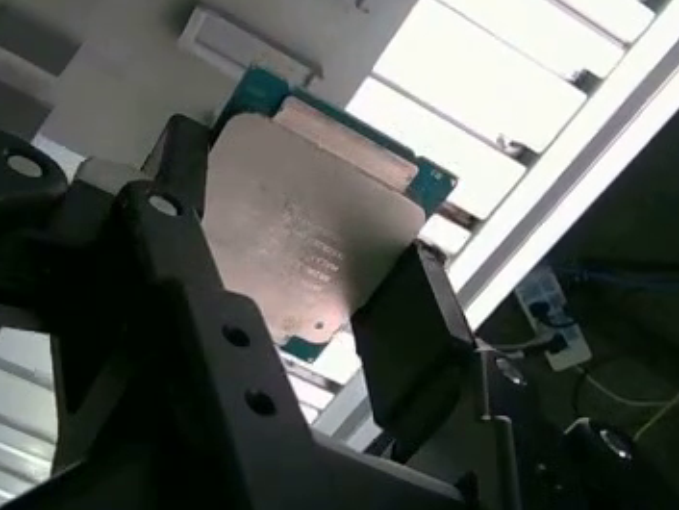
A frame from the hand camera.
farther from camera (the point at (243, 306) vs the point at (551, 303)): The point at (551, 303)
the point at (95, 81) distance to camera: 31 centimetres
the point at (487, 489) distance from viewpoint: 9 centimetres
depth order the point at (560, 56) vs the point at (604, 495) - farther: The point at (560, 56)
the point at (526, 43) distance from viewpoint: 32 centimetres
